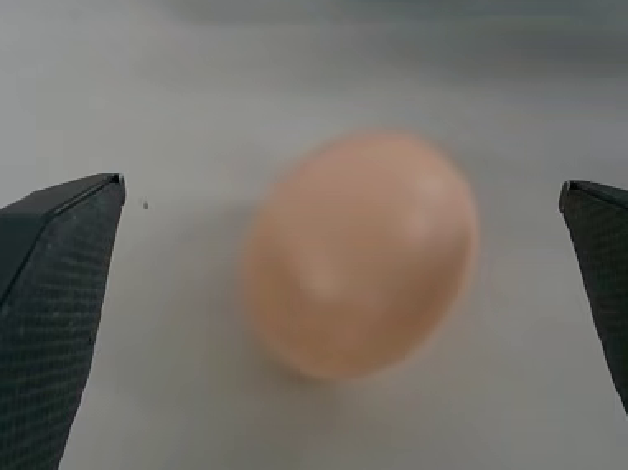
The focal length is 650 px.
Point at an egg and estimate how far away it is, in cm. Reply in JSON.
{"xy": [360, 248], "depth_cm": 11.2}
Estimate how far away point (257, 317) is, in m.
0.115
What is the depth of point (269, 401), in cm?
10.6
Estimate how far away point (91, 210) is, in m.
0.088
